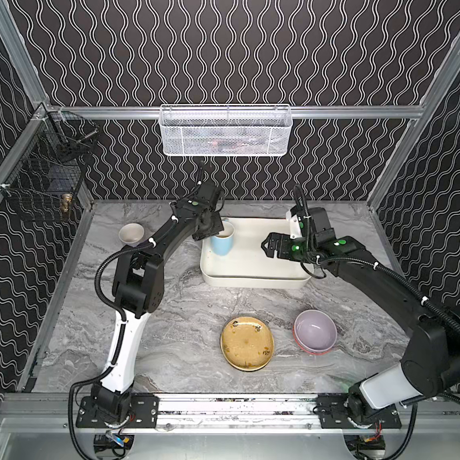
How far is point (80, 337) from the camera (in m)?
0.882
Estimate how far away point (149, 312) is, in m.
0.609
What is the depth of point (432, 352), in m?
0.427
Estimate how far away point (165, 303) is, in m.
0.948
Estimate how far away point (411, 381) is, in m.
0.485
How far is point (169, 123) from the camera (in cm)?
94.9
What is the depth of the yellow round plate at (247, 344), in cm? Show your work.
Actual size: about 15.2 cm
Edges: (224, 358), (270, 329)
Size in the image = sqrt((270 - 224)^2 + (358 - 329)^2) = 54 px
Focal length: about 300 px
Distance = focal length * actual size / size in the image = 300 * 15.2 / 54 = 84.4 cm
